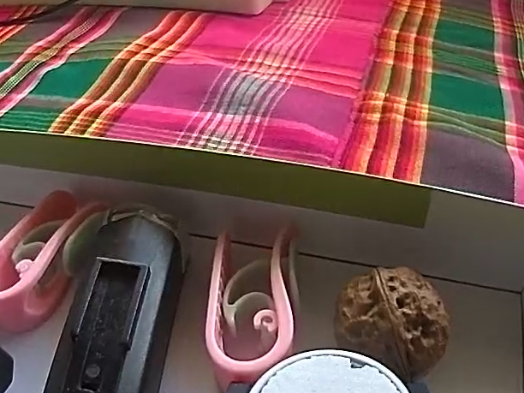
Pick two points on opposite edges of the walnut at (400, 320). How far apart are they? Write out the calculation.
Real span ≈ 2.9 cm
Endpoints: (342, 288), (447, 346)
Apparent span = √((447 − 342)² + (346 − 288)²) = 120 px
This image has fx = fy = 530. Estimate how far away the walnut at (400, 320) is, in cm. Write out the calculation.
Depth = focal length × real span ÷ apparent span = 530 × 2.9 ÷ 120 = 12.8 cm
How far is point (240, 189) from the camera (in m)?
0.14
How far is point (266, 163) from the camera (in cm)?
13.6
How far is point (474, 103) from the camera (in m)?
0.23
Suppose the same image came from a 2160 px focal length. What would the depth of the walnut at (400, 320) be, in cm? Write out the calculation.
Depth = focal length × real span ÷ apparent span = 2160 × 2.9 ÷ 120 = 52.2 cm
